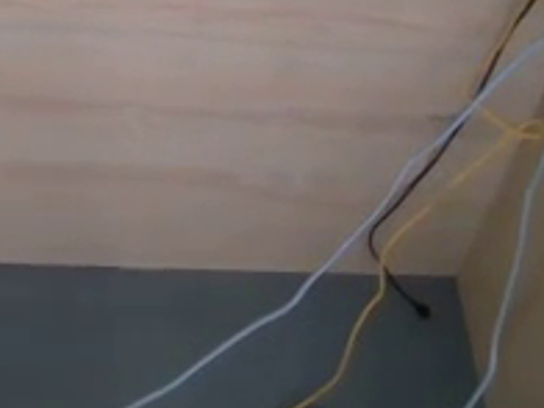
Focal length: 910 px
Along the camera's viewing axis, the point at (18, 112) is 1.049 m out.
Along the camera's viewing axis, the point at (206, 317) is 1.281 m out.
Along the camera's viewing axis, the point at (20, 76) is 1.006 m out.
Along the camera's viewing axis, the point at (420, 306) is 1.330 m out.
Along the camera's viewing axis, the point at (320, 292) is 1.324 m out.
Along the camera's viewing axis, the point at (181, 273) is 1.316 m out.
